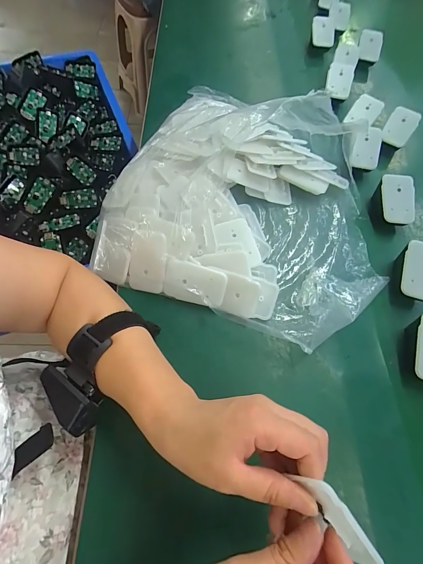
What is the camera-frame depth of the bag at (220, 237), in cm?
36.3
